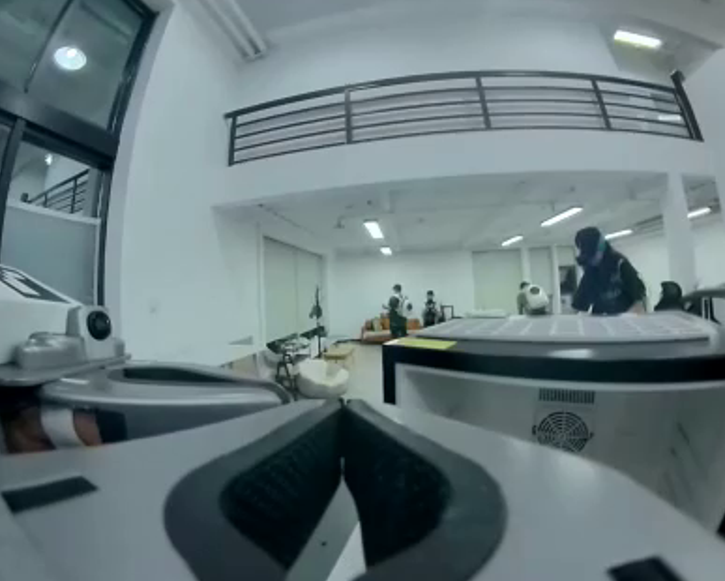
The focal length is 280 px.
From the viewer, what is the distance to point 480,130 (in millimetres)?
2514

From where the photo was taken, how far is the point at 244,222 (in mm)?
3680

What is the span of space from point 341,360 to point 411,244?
10.618 feet

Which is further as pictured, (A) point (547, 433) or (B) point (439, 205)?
(B) point (439, 205)

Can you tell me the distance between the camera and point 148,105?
190.5cm

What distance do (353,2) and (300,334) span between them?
5.854m

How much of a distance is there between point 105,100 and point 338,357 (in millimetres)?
4952

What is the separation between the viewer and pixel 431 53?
2.721m

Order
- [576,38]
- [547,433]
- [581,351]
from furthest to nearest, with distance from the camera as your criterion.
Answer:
[576,38]
[547,433]
[581,351]

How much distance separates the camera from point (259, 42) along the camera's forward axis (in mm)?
2923

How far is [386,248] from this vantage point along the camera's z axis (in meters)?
6.660

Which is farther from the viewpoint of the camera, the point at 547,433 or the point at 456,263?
the point at 456,263

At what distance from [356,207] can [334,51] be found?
2240 millimetres

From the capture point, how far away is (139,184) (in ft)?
6.424

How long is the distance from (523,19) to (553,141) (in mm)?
2144

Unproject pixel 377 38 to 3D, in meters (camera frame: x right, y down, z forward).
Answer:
(0.229, -3.250, 2.835)

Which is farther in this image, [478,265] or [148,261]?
[478,265]

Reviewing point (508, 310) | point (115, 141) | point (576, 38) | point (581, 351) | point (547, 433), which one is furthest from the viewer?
point (508, 310)

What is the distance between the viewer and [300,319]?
19.406 ft

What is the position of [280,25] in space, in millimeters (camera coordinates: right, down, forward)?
(-1120, -3640, 2822)

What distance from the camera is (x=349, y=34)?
2897 mm

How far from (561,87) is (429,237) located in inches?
151.38

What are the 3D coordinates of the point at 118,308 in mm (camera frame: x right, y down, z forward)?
(-1962, 190, 1849)
